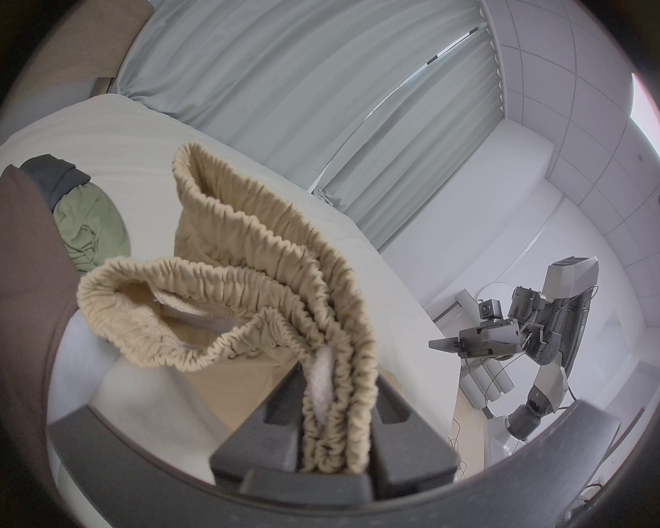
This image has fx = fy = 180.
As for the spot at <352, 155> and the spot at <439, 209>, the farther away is the spot at <439, 209>.
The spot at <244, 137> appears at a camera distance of 0.85 m.
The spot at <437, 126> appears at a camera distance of 1.20 m.
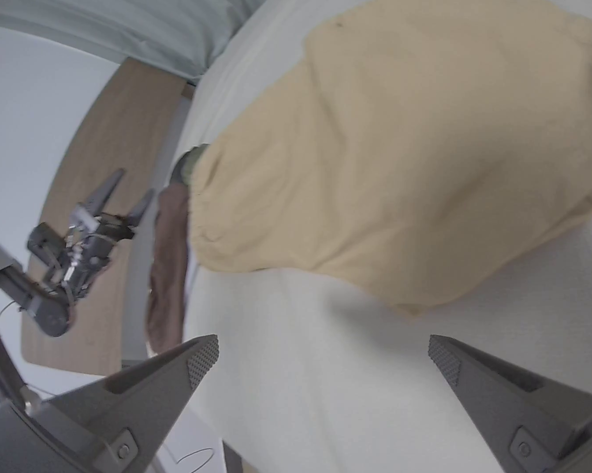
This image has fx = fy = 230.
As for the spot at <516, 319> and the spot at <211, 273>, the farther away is the spot at <211, 273>.
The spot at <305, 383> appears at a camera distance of 0.17 m.
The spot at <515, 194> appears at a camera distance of 0.08 m.
